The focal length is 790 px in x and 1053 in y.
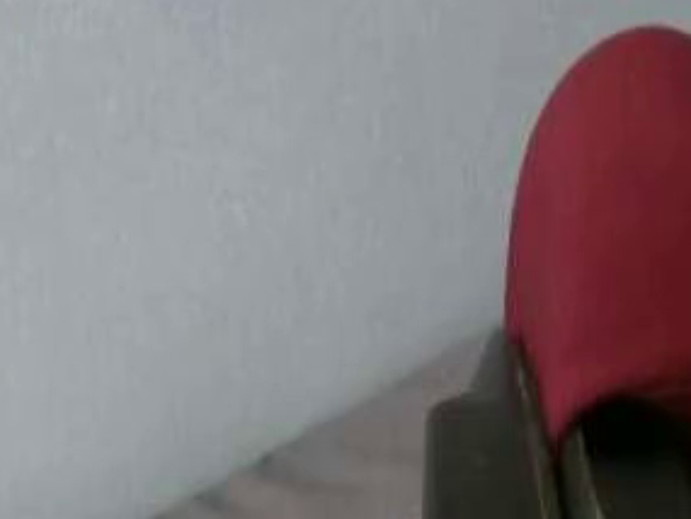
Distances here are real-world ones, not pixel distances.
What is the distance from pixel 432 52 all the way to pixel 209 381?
23.0 centimetres

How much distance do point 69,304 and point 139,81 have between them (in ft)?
0.421

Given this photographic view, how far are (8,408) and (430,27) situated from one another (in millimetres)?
346

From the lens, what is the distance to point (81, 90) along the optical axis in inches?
19.01

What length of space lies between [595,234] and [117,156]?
1.349ft

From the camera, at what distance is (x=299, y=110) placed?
487mm

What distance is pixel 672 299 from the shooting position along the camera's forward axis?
0.383 feet

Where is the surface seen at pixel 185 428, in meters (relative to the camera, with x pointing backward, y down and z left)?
(-0.578, 0.091, 0.112)

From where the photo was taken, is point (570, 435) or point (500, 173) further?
point (500, 173)

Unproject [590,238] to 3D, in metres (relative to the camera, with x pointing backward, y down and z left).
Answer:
(-0.128, -0.003, -0.041)

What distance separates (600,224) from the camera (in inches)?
5.05

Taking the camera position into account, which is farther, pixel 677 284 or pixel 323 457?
pixel 323 457

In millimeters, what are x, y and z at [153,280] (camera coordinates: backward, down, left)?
(-532, 12, 120)

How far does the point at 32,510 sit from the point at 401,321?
0.296 metres

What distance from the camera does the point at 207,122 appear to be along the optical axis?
490 mm

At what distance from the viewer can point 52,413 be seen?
1.876 ft

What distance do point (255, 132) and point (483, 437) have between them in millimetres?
386

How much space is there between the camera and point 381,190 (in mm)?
506

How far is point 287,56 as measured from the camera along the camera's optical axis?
475 millimetres

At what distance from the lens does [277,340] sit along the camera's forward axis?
1.805 feet

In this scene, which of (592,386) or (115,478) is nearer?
(592,386)
